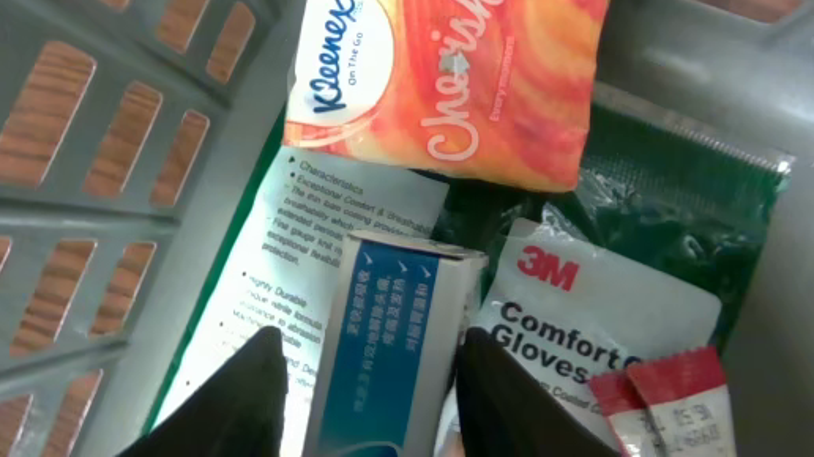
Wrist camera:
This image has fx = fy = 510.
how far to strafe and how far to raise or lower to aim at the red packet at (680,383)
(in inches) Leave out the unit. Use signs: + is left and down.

[-3, 1]

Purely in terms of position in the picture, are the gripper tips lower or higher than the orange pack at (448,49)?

Lower

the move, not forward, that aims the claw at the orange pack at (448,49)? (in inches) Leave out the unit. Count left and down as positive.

[-1, -2]

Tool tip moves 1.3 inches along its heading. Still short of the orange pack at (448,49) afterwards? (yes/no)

Yes

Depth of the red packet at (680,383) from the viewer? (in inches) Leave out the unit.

5

